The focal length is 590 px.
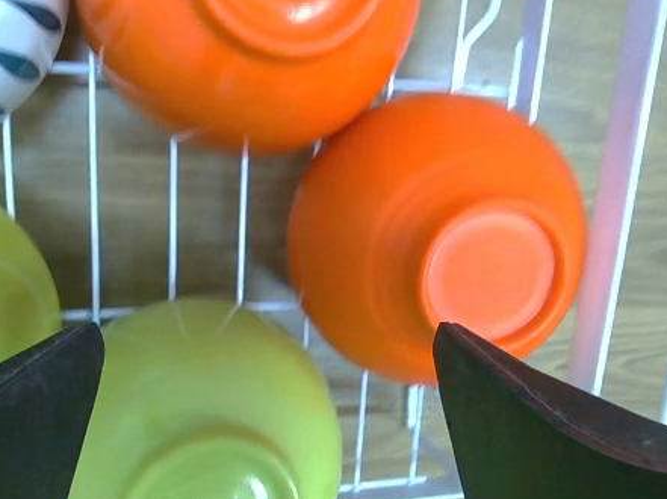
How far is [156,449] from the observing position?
162mm

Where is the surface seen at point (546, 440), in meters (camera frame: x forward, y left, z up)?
(0.085, -0.030, -0.027)

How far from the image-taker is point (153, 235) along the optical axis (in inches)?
9.79

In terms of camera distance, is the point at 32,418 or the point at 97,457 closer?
the point at 32,418

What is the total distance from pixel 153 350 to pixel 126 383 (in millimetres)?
13

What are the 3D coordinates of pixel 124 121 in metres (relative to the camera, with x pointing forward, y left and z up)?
(0.236, 0.085, 0.052)

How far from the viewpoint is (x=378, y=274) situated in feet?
0.612

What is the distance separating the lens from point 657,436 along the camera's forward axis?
0.258ft

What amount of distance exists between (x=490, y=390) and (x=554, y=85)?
23.3 centimetres

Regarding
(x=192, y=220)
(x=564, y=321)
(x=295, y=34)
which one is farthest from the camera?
(x=564, y=321)

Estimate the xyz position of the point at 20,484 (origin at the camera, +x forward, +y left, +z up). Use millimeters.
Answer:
(102, 56, -42)

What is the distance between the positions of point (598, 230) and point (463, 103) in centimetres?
6.1

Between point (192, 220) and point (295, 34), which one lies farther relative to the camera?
point (192, 220)

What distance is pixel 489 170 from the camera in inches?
7.28

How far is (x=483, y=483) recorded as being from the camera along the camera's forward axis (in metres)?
0.114

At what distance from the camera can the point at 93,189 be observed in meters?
0.236

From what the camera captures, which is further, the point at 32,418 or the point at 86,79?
the point at 86,79

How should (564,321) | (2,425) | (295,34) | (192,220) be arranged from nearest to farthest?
(2,425) → (295,34) → (192,220) → (564,321)

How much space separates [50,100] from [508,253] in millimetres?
179

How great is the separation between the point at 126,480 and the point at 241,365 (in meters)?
0.047

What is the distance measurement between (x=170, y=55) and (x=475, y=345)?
10.8cm

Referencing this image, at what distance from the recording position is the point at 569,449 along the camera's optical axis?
0.078 metres

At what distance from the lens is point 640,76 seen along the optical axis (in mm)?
188
